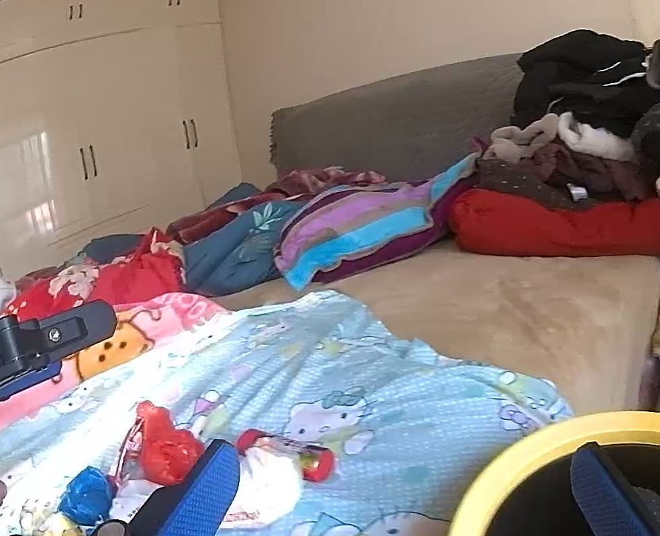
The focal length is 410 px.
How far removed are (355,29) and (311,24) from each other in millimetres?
384

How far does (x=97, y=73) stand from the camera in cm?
236.1

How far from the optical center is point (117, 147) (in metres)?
2.56

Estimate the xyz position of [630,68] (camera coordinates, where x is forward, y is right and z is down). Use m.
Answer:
(0.726, 0.690, -0.535)

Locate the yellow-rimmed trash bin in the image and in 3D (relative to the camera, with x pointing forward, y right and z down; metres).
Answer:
(631,427), at (0.242, 0.235, 0.121)

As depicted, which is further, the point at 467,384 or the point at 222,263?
the point at 222,263

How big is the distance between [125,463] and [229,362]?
24.0 cm

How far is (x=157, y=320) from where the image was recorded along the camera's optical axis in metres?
0.69

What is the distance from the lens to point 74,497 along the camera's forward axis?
0.31 meters

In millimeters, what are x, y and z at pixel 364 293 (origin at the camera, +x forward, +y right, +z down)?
(783, 66, 48)

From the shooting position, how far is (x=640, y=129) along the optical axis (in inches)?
25.89

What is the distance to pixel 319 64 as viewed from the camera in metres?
2.32

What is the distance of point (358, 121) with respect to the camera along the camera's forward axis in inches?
77.10

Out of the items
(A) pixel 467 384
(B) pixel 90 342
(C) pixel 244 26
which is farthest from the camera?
(C) pixel 244 26

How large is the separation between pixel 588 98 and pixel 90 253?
1.87 meters

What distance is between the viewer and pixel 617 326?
20.26 inches

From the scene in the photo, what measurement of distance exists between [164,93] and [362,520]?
3.17 metres

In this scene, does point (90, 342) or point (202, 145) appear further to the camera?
point (202, 145)
